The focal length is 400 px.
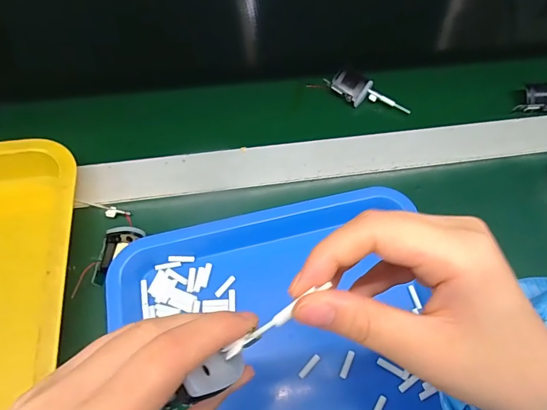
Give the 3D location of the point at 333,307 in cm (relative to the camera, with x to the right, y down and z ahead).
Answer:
(2.3, 3.8, 14.6)

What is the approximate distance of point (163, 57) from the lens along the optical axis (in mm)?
734

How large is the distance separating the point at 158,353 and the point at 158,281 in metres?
0.246

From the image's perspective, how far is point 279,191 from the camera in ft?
1.371

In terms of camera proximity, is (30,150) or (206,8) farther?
(206,8)

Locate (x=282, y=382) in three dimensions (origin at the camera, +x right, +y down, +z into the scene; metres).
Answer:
(0.008, 0.150, 0.335)

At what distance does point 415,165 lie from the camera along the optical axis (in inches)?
16.85

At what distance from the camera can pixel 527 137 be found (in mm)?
443

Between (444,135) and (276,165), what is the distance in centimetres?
20.4

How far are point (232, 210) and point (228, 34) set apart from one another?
451mm

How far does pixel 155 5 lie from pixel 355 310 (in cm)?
68.5

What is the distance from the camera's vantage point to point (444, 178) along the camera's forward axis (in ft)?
1.370

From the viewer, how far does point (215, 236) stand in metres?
0.392

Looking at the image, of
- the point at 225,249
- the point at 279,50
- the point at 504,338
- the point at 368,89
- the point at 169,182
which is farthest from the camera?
the point at 279,50

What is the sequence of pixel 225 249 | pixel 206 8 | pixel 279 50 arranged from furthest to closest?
pixel 279 50
pixel 206 8
pixel 225 249

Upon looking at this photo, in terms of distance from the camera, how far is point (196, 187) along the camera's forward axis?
0.424m

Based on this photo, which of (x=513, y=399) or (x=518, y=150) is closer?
(x=513, y=399)

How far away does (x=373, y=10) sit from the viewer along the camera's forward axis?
801 mm

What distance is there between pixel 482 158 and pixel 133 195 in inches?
14.79

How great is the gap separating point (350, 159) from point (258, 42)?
442 mm

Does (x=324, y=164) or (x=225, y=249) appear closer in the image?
(x=225, y=249)

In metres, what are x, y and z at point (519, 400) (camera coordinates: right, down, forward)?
(0.095, 0.076, 0.143)

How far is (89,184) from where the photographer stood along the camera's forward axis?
43.2 centimetres
